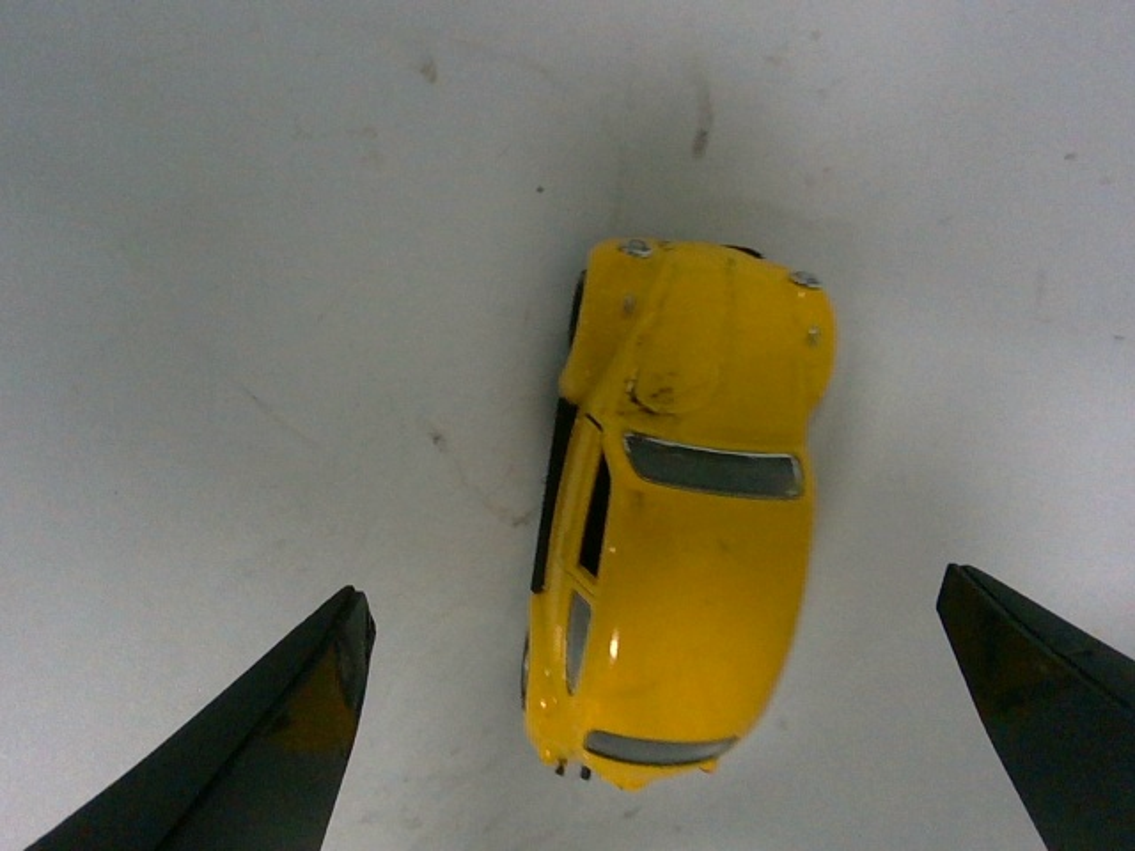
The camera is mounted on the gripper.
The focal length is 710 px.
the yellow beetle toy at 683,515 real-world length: 9.2 centimeters.
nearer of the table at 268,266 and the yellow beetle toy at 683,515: The yellow beetle toy.
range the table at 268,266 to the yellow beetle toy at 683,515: 8.7 centimeters.
